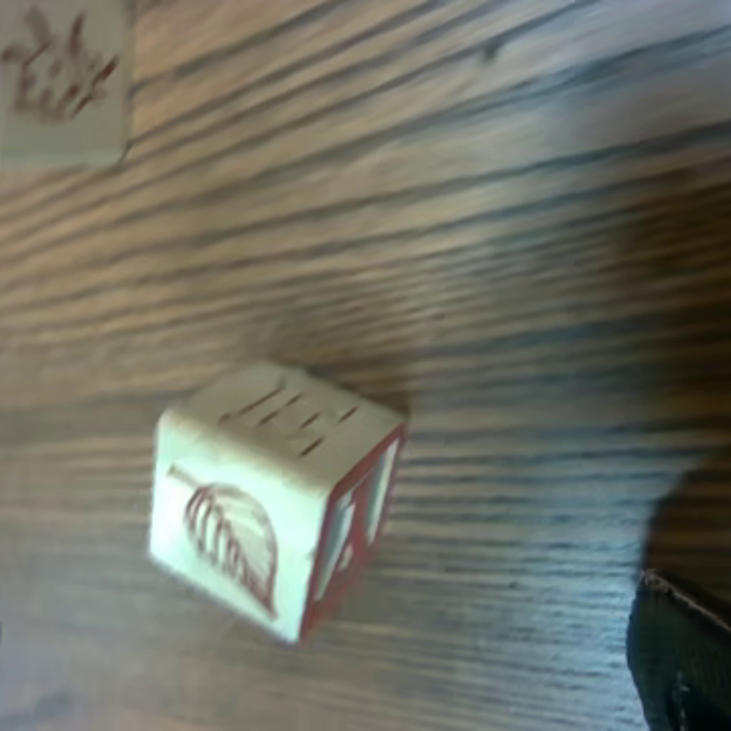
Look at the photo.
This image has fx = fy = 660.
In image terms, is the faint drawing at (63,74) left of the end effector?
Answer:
yes
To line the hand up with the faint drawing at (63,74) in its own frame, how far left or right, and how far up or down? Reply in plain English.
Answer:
In the tool frame, pointing the fingers straight at the faint drawing at (63,74) calls for a shift of 4.1 centimeters left and 6.9 centimeters up.
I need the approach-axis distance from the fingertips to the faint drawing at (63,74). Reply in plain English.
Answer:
The gripper's remaining advance to be level with the faint drawing at (63,74) is 4.7 centimeters.
